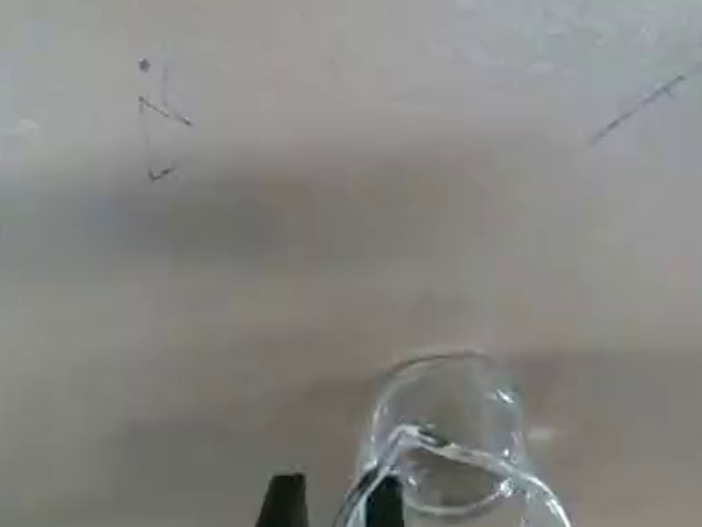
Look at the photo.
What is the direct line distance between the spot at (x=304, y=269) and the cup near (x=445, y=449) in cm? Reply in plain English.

6.4 cm or so.

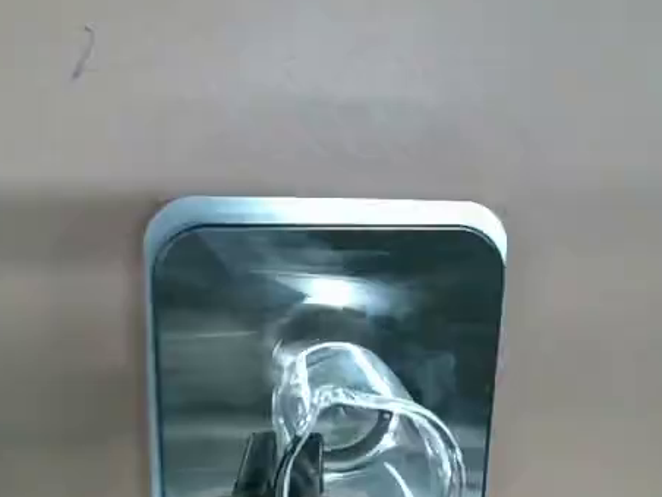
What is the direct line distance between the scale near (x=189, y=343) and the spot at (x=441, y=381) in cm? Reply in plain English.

10.2 cm or so.

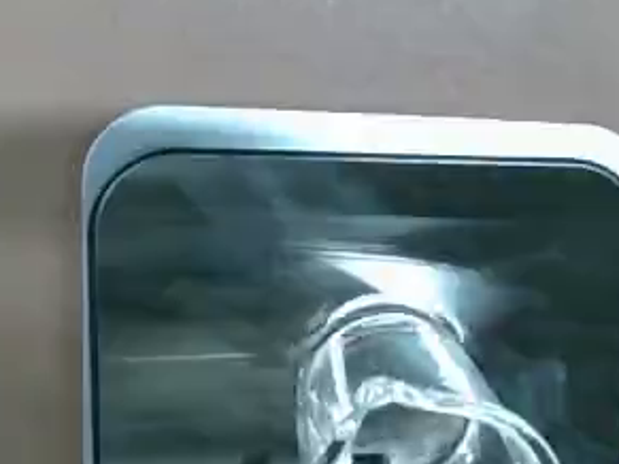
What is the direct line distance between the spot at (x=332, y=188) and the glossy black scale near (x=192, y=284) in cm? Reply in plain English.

4.1 cm or so.

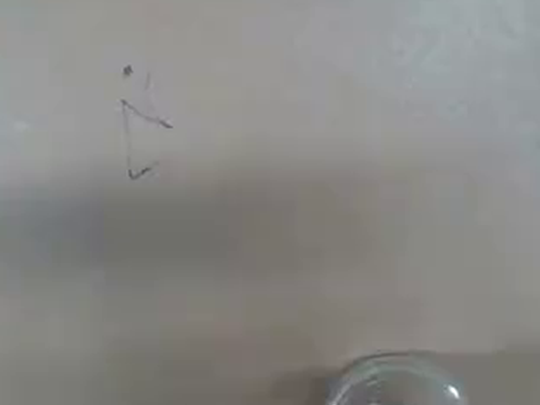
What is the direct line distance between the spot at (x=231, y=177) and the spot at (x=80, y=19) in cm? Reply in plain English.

5.9 cm or so.

